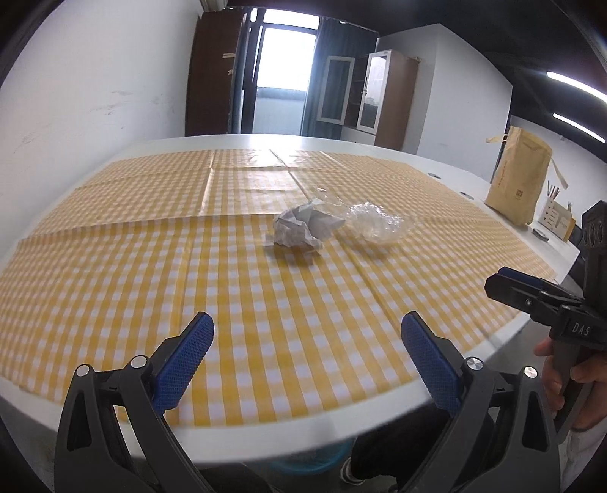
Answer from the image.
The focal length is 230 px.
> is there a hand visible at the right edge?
Yes, there is.
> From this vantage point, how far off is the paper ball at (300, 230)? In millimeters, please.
It's 251 mm away.
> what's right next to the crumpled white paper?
A piece of crumpled clear plastic is next to it.
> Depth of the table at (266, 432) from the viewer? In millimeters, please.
I'd say 112 mm.
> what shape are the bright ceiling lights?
Long, thin strips
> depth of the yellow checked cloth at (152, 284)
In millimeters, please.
Somewhere near 193 mm.
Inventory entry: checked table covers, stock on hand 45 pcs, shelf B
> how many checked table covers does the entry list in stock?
The entry lists 45 pcs in stock.
